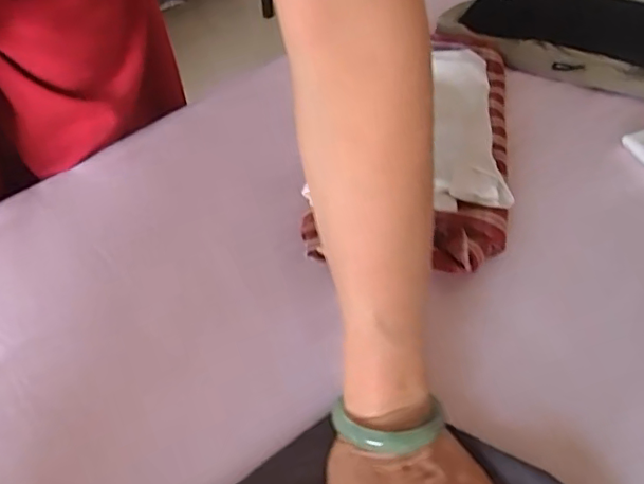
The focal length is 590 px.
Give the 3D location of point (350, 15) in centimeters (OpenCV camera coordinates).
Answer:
(1.3, -10.3, 26.1)

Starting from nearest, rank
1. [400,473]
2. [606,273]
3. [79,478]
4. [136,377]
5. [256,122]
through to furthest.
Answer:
[400,473] → [79,478] → [136,377] → [606,273] → [256,122]

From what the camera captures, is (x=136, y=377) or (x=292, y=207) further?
(x=292, y=207)

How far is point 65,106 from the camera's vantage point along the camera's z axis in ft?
1.799

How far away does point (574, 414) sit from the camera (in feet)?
1.286

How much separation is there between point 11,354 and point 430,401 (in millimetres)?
290

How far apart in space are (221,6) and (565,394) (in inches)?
74.90

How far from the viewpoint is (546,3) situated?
80.1 cm

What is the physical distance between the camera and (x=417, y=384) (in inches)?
13.83

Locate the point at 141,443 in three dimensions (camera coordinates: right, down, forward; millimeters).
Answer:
(-112, 124, 391)

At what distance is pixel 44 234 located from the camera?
511mm

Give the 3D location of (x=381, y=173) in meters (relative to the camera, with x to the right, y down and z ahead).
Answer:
(0.031, -0.036, 0.298)

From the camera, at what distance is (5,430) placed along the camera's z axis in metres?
0.395

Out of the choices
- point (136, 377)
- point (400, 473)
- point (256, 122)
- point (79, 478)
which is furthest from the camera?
point (256, 122)

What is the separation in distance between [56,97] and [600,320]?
50.2cm

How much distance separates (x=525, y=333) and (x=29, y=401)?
0.344 metres

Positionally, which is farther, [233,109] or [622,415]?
[233,109]

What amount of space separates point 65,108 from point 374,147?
0.373 m

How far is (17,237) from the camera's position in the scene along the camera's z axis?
509 millimetres

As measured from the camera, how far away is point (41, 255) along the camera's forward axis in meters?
0.492

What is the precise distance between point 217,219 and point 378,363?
0.220m

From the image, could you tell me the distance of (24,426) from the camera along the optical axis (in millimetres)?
396

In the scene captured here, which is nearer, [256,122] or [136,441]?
[136,441]
